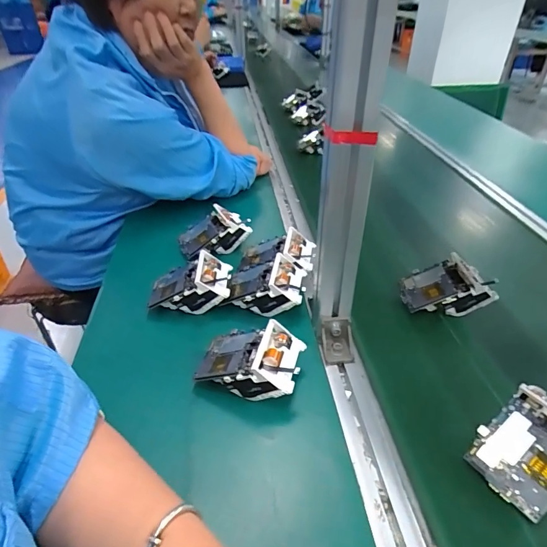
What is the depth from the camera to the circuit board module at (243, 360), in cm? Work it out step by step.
Edges: (211, 342), (298, 374)
True size across the view ≈ 10.5 cm
Apparent size = sqrt((298 - 211)^2 + (374 - 342)^2) = 93 px
Focal length ≈ 390 px
Distance from the camera = focal length * true size / apparent size = 390 * 10.5 / 93 = 44.0 cm
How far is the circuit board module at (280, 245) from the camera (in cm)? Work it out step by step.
Edges: (243, 255), (314, 257)
True size across the view ≈ 11.0 cm
Apparent size = sqrt((314 - 243)^2 + (257 - 255)^2) = 71 px
Distance from the camera = focal length * true size / apparent size = 390 * 11.0 / 71 = 60.4 cm
